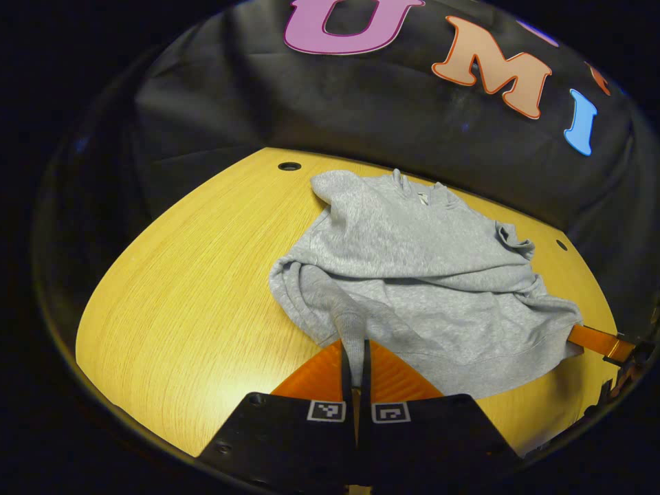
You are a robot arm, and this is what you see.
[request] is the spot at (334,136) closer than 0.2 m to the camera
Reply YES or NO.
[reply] NO
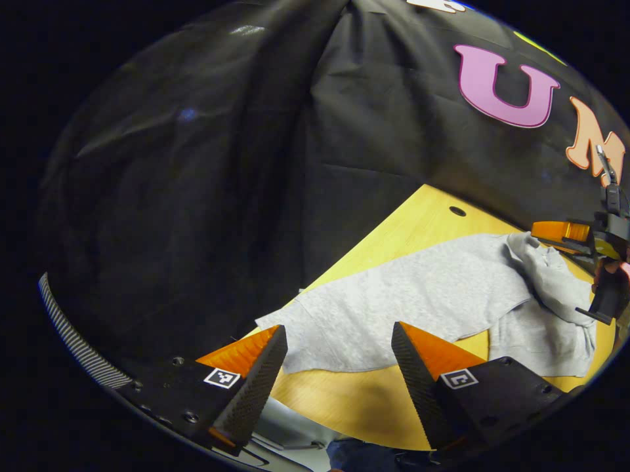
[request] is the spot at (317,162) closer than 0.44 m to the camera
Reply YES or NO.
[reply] NO
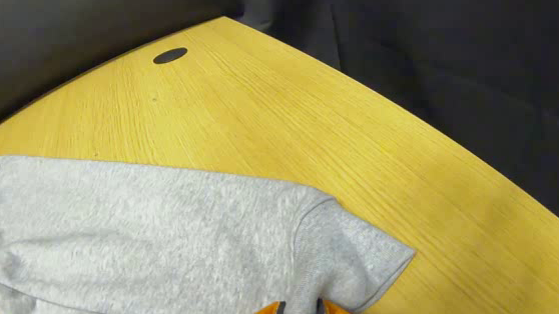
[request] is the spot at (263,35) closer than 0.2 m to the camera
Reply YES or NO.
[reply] NO
